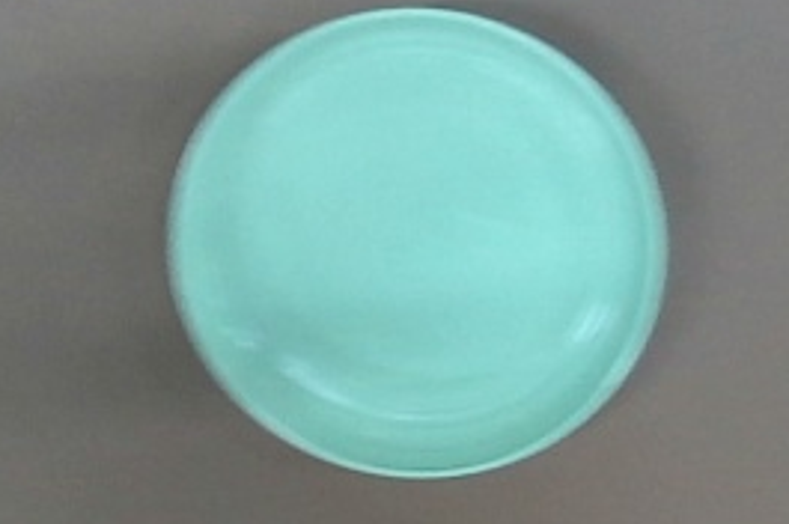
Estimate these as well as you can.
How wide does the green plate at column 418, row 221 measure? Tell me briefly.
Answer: Somewhere near 20.0 centimeters.
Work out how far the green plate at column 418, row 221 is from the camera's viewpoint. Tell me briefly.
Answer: Around 48.5 centimeters.
